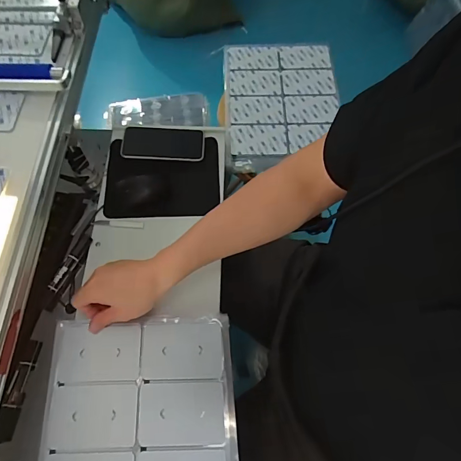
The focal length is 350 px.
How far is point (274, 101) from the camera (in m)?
0.783
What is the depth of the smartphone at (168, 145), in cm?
71.2
